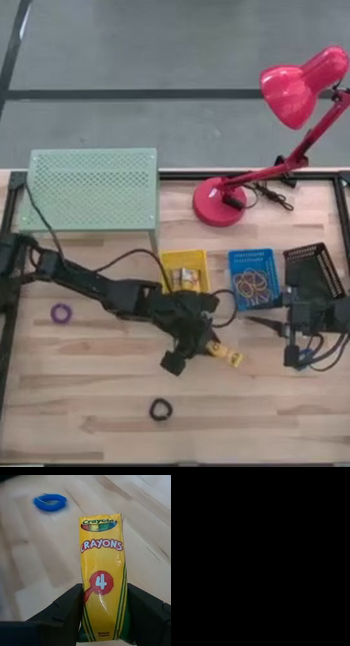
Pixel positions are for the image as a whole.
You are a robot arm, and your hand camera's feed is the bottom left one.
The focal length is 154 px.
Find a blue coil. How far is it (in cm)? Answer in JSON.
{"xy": [50, 501], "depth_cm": 27.2}
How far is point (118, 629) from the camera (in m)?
0.082
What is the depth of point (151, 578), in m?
0.176
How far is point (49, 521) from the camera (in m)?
0.249
